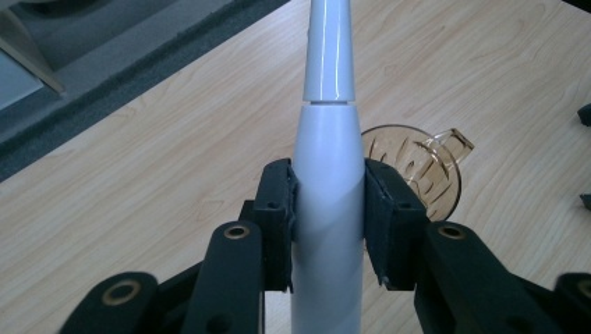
Input: Distance of the point at (x=102, y=265) from the lens?
[1] 94 mm [2] 289 mm [3] 165 mm
Output: 2
Input: What's the depth to the point at (x=558, y=215)?
[1] 926 mm [2] 501 mm [3] 271 mm
Output: 3
Input: How far is the point at (x=159, y=17) from the point at (x=558, y=215)?
[1] 1577 mm [2] 6041 mm [3] 2468 mm [4] 3861 mm
Output: 1
Input: Does the point at (x=456, y=116) lie beyond 590 mm of the camera?
[1] No [2] Yes
Output: 1
